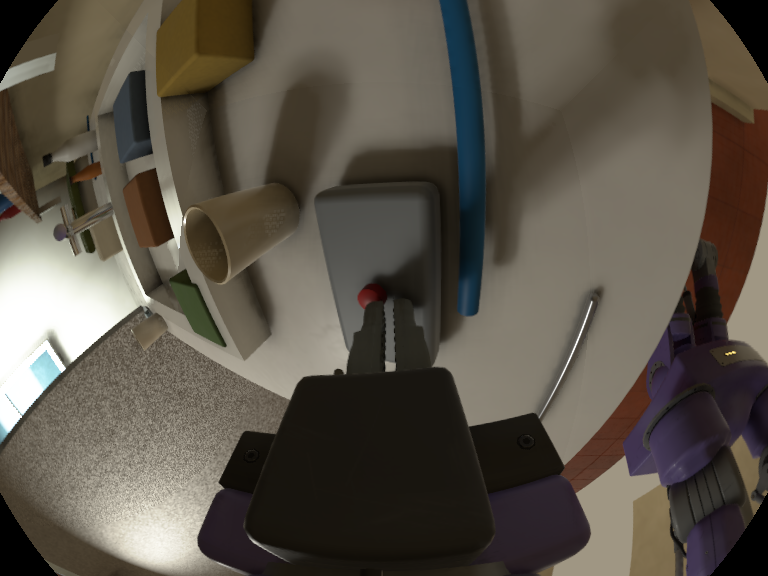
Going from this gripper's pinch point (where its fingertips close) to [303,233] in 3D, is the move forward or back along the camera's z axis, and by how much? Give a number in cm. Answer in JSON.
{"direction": "forward", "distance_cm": 4.5}

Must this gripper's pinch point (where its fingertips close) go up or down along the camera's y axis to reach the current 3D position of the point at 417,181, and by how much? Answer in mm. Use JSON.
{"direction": "up", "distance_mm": 83}

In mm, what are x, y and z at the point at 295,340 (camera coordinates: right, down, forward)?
(-108, 64, 303)

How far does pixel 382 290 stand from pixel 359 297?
16 mm

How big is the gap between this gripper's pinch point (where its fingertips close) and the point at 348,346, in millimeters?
69

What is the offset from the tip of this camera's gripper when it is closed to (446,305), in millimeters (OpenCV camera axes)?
(44, -2, 27)

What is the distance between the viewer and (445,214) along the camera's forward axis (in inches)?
6.32

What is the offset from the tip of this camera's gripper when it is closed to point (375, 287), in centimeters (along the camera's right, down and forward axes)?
(-0.9, -1.6, -0.1)

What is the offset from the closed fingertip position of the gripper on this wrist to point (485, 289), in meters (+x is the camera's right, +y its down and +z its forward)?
(0.068, -0.014, 0.008)

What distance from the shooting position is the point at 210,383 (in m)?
0.984

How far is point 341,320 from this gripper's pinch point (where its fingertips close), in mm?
53

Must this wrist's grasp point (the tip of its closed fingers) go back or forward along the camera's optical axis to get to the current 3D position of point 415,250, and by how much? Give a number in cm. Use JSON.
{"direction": "back", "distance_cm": 1.9}

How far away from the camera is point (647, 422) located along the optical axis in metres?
0.285

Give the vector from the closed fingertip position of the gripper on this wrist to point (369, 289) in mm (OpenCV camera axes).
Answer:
(-13, -14, -3)

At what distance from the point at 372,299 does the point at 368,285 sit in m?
0.010

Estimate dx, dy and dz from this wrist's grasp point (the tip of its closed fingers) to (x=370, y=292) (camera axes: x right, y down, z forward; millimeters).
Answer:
(-12, -13, -3)

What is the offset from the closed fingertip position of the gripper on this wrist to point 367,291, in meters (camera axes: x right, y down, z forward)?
(-0.014, -0.013, -0.003)

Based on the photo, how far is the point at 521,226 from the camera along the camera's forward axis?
0.144 m

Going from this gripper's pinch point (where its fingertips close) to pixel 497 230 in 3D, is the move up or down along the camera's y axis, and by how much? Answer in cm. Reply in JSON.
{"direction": "up", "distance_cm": 5.2}
